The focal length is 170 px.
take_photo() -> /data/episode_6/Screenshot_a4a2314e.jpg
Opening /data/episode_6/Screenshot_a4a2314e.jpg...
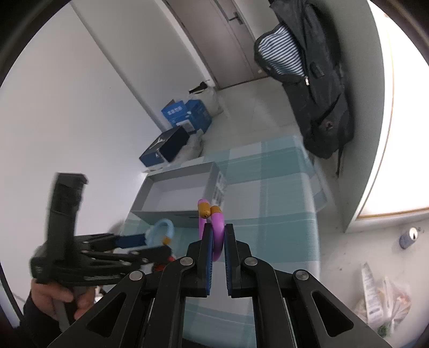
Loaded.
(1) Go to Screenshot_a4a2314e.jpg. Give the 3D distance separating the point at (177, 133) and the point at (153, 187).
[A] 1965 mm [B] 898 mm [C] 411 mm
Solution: B
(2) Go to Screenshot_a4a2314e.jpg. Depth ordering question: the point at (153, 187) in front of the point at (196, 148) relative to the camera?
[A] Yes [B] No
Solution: A
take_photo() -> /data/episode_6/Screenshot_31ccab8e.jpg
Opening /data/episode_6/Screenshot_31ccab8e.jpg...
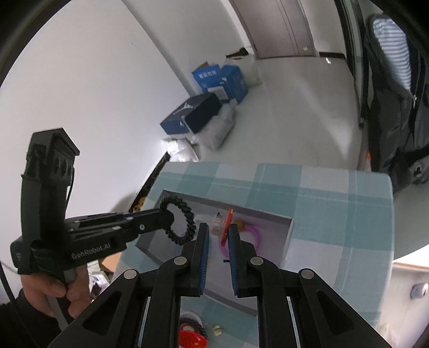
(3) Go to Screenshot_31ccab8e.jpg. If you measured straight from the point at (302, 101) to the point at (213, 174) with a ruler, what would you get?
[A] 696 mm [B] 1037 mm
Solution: B
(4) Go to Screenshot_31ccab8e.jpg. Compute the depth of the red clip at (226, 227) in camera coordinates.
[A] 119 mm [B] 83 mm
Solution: A
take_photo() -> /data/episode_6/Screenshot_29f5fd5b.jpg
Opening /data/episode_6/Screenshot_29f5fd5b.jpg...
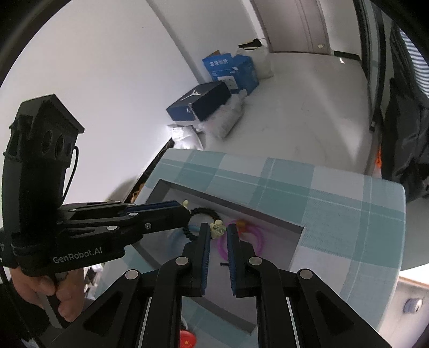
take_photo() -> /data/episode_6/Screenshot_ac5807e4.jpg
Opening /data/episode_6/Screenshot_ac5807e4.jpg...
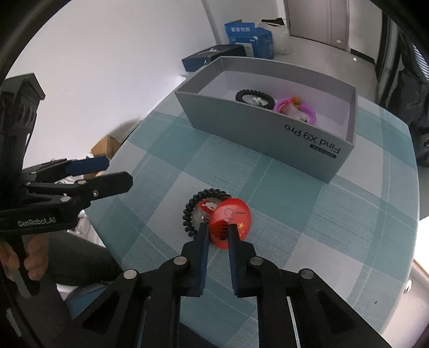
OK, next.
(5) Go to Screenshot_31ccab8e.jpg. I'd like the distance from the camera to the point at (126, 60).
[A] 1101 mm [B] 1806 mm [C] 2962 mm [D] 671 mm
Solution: D
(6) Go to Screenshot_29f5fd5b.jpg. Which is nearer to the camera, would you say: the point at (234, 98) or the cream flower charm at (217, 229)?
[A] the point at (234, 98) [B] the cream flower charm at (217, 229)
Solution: B
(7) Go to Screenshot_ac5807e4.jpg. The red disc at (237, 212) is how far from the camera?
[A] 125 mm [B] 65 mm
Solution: A
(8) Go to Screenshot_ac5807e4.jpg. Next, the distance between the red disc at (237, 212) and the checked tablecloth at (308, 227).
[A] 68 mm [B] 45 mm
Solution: A
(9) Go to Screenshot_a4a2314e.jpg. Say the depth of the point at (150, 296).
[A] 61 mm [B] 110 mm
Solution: A
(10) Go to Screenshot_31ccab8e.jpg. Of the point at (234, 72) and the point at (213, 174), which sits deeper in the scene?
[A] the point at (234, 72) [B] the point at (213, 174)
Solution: A
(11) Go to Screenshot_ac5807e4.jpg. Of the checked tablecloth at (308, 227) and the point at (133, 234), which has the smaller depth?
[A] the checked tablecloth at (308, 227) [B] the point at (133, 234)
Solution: A
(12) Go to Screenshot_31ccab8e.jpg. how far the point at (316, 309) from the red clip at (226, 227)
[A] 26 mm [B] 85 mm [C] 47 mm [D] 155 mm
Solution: B
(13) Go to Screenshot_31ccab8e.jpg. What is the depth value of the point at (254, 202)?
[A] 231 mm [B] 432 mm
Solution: A
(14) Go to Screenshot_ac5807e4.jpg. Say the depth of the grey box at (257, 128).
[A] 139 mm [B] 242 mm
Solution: A
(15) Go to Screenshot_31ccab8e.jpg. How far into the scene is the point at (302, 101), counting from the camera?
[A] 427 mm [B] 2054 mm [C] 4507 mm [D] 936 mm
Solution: D
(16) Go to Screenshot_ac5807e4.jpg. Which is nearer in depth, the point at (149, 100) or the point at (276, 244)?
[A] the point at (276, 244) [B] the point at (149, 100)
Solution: A
